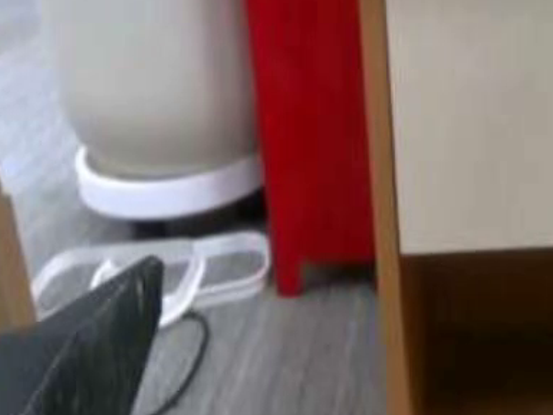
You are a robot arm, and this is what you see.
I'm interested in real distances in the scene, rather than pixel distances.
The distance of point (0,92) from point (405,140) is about seventy-five inches.
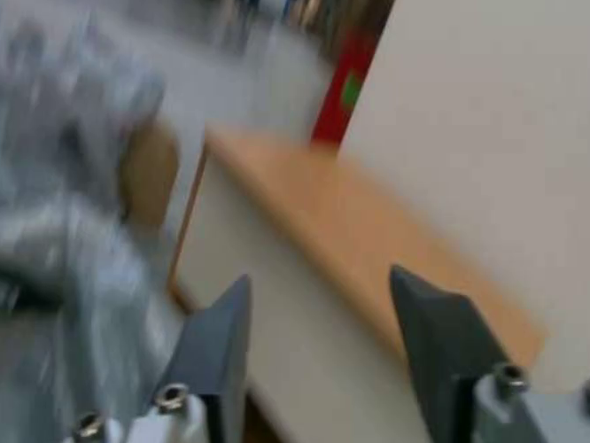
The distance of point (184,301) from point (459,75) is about twenty inches.
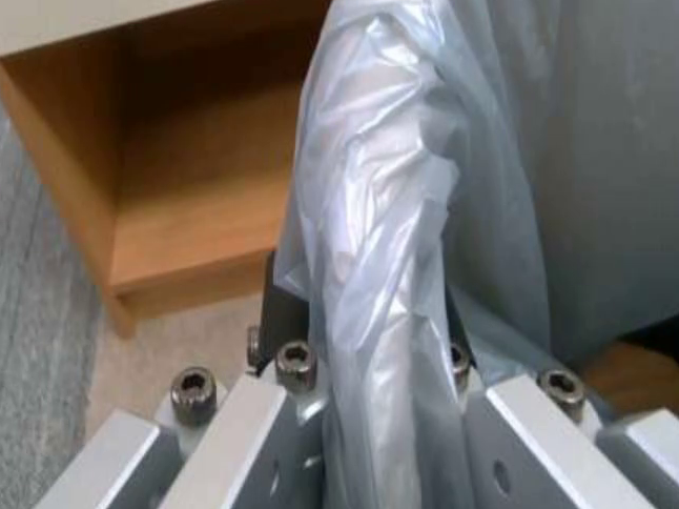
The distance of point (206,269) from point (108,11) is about eight inches.
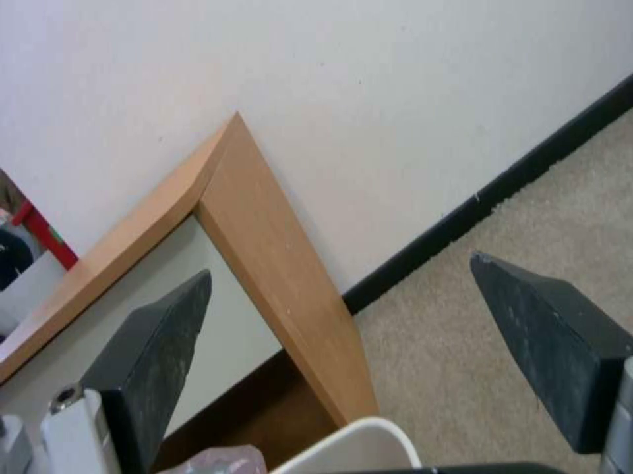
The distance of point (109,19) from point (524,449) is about thirty-three inches.
